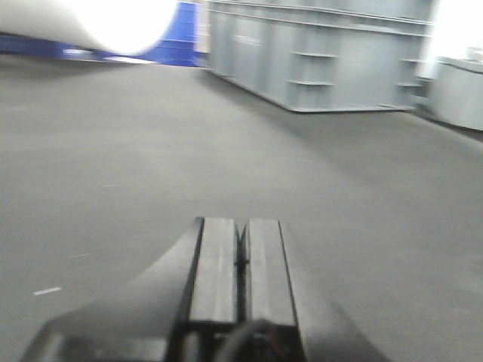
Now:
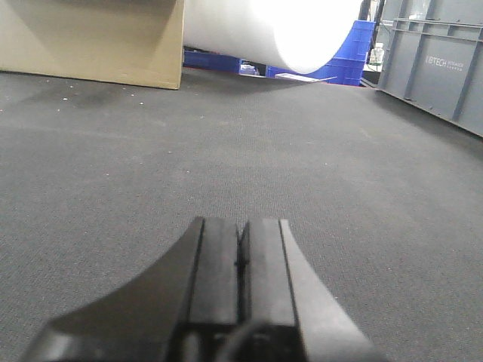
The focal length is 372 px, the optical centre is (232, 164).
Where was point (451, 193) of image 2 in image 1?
[426, 188]
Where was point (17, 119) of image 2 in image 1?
out of view
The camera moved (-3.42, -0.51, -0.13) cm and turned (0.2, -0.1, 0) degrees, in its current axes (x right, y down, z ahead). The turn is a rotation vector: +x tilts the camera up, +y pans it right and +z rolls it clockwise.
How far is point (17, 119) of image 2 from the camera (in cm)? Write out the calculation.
Match in image 1: out of view, so can't triangulate
Estimated depth ≈ 62.5 cm
